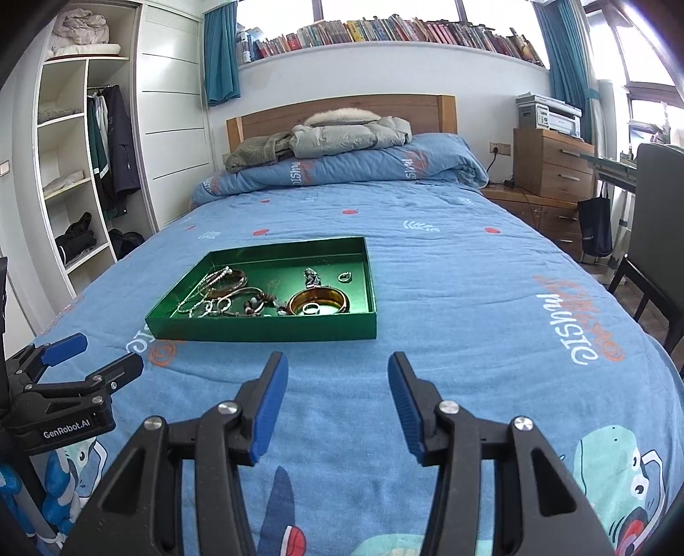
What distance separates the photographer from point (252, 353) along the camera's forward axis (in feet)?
0.878

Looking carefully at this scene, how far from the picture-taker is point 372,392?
0.701ft

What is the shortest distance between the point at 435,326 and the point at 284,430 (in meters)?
0.193

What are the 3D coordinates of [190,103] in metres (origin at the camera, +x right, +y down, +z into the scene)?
(-1.079, -1.340, 1.323)

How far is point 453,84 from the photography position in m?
1.214

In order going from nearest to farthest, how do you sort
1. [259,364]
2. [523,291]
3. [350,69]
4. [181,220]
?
[259,364], [523,291], [181,220], [350,69]

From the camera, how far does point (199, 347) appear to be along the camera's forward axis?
0.280 meters

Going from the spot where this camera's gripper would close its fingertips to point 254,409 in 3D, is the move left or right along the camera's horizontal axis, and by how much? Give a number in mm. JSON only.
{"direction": "left", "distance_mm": 29}

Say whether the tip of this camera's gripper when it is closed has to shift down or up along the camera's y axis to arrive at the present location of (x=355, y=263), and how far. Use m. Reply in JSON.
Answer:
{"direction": "up", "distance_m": 0.076}

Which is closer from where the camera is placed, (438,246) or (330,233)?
(438,246)

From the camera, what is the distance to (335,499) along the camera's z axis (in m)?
0.136

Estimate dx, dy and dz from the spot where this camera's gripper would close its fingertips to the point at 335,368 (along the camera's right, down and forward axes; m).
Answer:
(-0.004, 0.041, 0.114)

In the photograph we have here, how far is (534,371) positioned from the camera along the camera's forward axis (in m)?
0.197

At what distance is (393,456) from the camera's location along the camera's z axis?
0.528ft

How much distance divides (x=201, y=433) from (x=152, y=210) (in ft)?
5.463

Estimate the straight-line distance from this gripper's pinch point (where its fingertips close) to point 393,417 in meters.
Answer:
0.101

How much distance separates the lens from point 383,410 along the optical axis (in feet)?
0.646

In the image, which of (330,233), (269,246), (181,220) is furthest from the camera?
(181,220)

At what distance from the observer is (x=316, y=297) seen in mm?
348

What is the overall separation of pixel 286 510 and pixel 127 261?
0.878 m

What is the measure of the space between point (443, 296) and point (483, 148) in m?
1.680

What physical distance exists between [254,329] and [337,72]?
1.791m

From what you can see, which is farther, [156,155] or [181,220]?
[156,155]

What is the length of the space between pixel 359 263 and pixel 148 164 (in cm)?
150.3

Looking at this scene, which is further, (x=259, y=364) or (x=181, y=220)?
(x=181, y=220)

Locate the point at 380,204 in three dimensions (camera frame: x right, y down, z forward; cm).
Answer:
(13.0, -25.6, 77.6)

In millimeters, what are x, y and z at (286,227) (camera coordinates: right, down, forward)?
(-132, -152, 644)
